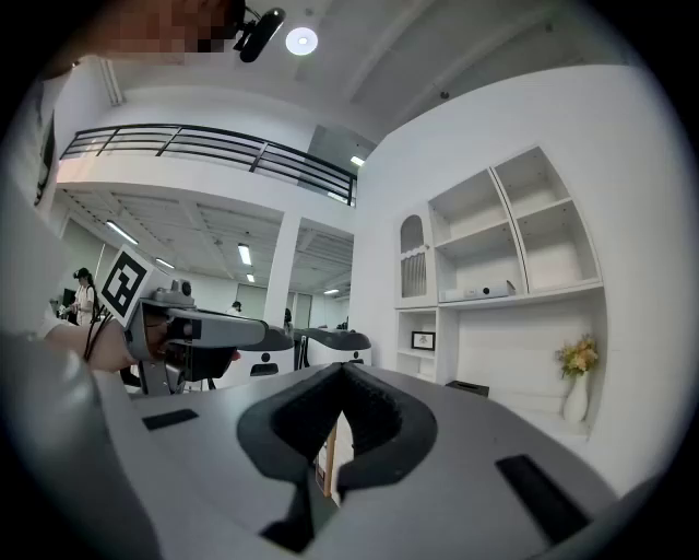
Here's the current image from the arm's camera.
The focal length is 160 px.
Can you see whether point (462,372) or point (252,249) is farther from the camera? Tell me briefly.
That would be point (252,249).
Depth check: which is nearer the camera, point (372,213) or point (461,380)? Tell me briefly.
Pretty sure it's point (461,380).
Am I right that point (430,322) is closer to the camera than point (371,177), or not?
yes
